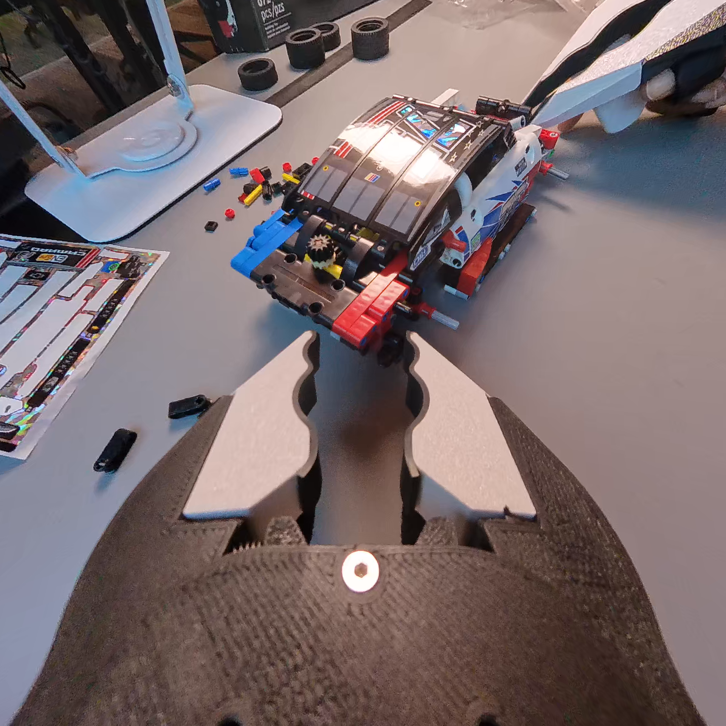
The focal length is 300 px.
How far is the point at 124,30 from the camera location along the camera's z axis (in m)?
1.288

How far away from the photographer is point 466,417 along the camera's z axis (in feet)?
0.284

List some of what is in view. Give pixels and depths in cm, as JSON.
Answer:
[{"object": "partly built lego car", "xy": [393, 177], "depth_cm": 14.8}, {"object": "sticker sheet", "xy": [51, 314], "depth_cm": 22.0}]

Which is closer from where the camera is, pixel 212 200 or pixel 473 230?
pixel 473 230

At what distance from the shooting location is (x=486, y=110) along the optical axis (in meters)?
0.234

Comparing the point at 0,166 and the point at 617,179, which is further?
the point at 0,166

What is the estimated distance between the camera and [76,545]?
0.149 meters

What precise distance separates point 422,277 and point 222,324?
0.450 feet

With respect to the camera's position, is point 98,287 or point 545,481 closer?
point 545,481

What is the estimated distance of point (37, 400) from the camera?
18.7cm

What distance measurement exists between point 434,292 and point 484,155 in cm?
7.6

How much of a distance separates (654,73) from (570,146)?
0.064m

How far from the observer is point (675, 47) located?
0.562 ft

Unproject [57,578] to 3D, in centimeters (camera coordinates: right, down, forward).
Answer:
(-14.4, 10.2, 14.4)

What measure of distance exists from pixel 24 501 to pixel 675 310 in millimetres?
374

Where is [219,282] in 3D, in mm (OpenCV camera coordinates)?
(-104, -58, 220)

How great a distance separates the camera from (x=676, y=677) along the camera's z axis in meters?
0.043

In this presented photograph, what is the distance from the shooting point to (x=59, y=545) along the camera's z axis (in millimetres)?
150
